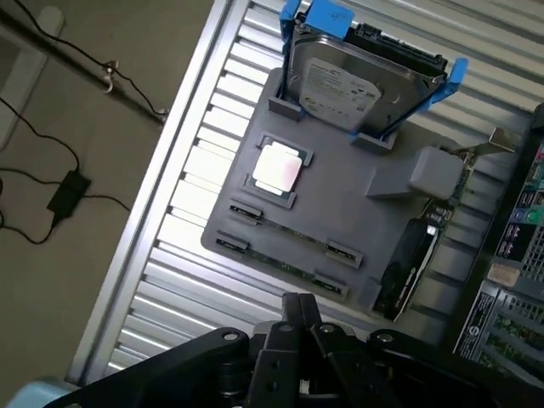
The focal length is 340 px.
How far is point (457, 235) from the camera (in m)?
0.360
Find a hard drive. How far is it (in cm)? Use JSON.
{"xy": [361, 82], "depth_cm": 23.7}
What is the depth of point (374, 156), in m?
0.351
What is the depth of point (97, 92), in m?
1.227
